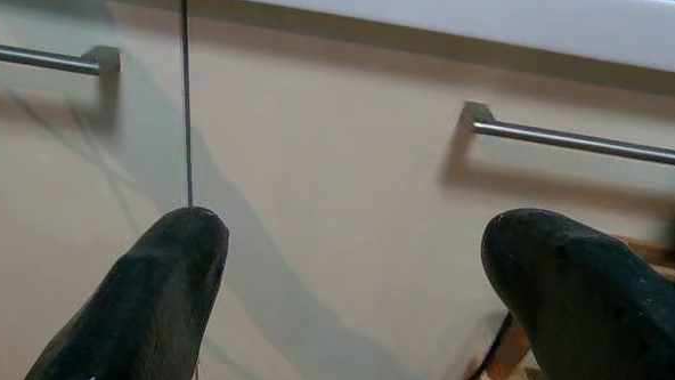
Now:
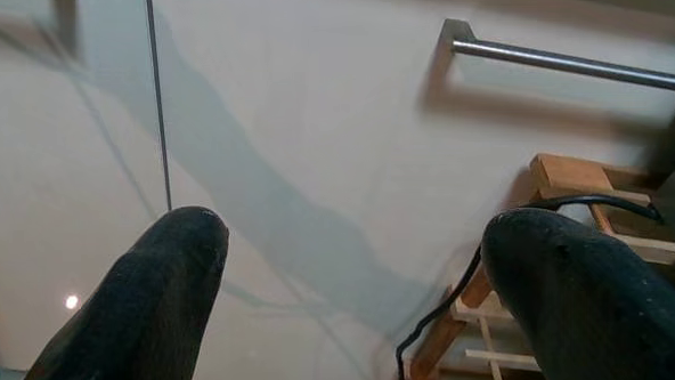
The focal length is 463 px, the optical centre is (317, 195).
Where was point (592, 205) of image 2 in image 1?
hidden
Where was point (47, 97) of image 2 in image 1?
[83, 172]
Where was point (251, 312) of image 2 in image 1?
out of view
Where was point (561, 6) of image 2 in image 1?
[576, 90]
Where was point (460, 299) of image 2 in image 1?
[486, 373]
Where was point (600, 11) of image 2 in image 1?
[613, 95]
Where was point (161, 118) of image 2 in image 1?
[190, 191]
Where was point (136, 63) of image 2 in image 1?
[170, 141]
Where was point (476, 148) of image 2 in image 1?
hidden
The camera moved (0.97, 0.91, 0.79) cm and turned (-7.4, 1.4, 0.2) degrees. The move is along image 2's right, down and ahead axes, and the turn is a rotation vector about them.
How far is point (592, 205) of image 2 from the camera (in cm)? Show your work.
In image 1: hidden, so can't triangulate
Estimated depth: about 32.5 cm
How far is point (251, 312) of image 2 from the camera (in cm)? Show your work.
In image 1: out of view, so can't triangulate
Estimated depth: about 54.6 cm
